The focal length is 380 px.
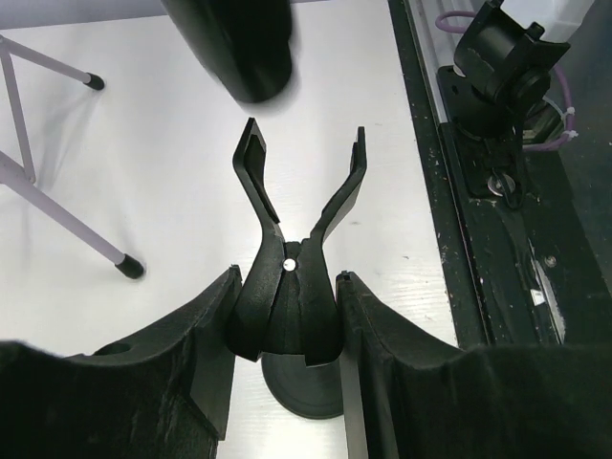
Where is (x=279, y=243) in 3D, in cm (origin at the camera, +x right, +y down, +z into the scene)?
(-0.9, 0.3, 12.3)

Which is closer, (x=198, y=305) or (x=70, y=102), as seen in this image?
(x=198, y=305)

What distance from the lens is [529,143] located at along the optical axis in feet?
1.466

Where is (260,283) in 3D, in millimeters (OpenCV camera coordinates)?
(-15, 16, 119)

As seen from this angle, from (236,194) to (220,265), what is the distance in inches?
3.51

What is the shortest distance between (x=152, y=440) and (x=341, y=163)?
412 mm

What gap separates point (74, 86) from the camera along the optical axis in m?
0.539

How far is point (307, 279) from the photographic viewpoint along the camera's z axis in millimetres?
119

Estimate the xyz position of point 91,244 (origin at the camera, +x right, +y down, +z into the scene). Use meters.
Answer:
(-0.214, 0.010, 0.367)

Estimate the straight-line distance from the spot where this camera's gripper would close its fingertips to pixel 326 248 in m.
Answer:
0.262

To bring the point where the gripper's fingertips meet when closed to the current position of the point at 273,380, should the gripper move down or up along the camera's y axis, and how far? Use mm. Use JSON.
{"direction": "down", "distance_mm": 118}

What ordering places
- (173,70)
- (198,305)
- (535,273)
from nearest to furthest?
(198,305), (535,273), (173,70)

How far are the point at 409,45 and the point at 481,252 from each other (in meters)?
0.321

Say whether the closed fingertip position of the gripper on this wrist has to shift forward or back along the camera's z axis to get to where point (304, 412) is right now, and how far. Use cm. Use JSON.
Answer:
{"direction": "forward", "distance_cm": 18.8}

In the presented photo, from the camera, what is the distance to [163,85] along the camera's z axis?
0.527m

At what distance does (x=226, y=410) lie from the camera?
120mm

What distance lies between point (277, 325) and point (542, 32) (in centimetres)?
34.2

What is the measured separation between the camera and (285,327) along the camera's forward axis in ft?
0.383

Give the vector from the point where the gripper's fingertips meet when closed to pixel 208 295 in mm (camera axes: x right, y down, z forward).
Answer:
(-24, 0, -35)

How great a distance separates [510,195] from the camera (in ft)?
1.362

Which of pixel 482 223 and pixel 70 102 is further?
pixel 70 102

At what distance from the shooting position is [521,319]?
0.367 meters

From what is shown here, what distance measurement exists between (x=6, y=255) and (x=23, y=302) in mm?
69

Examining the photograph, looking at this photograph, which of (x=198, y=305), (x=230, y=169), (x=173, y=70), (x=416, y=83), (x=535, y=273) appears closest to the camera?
(x=198, y=305)

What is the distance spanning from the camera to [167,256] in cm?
41.7

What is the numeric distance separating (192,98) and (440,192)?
0.351 m

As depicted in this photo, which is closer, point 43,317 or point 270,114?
point 43,317
